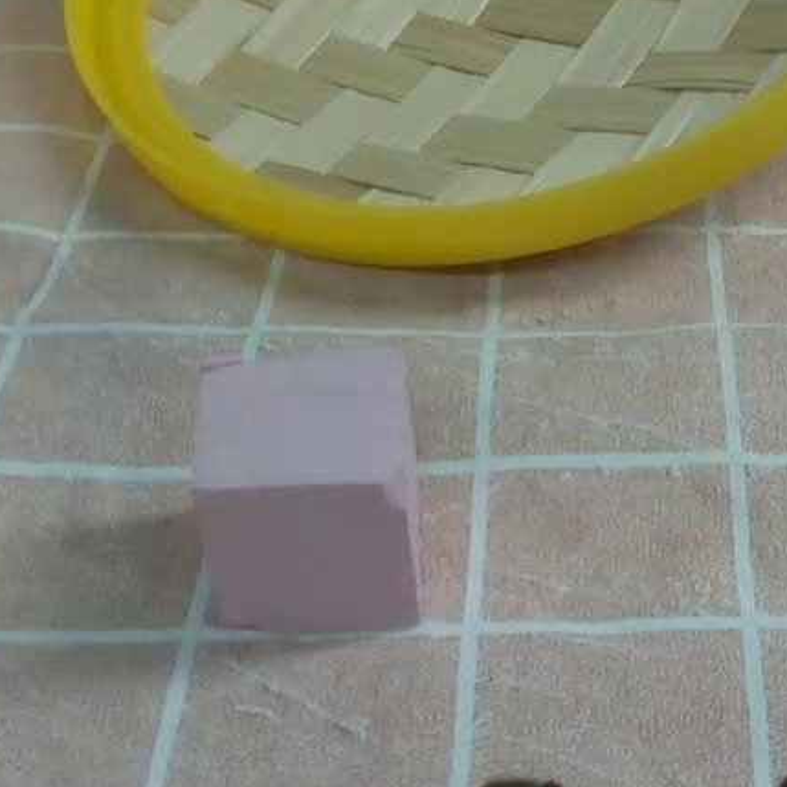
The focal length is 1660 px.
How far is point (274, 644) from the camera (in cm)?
28.2
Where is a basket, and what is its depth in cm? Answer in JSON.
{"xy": [477, 6], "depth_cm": 41.7}
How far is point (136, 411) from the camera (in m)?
0.326
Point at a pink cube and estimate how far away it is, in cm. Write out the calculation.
Location: (307, 433)
Edges: (296, 357), (315, 633)
Size in the image = √((315 - 296)² + (633 - 357)²) = 277 px
Physical size ≈ 4.7 cm
Depth = focal length · physical size / size in the image = 1660 · 4.7 / 277 = 28.2 cm
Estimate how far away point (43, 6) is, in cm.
45.0
